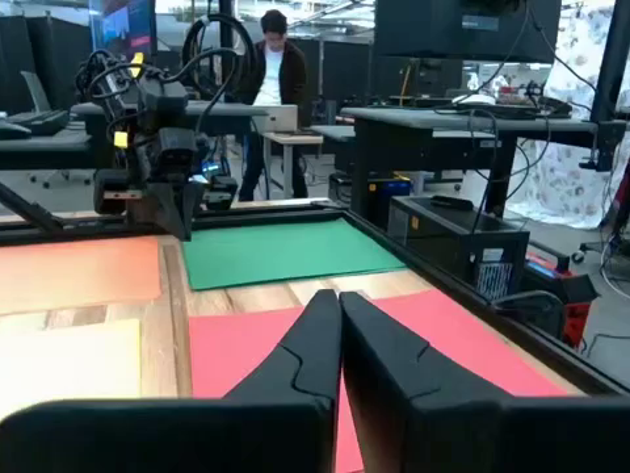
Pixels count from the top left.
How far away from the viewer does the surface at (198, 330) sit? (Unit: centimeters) About 43.4 cm.
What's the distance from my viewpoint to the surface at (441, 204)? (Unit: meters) About 1.713 m.
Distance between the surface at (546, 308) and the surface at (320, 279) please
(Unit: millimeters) About 268 mm.
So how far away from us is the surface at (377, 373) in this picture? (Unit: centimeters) About 7.1 cm.
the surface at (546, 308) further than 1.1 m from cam No.
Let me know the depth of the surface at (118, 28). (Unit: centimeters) About 141.1 cm.
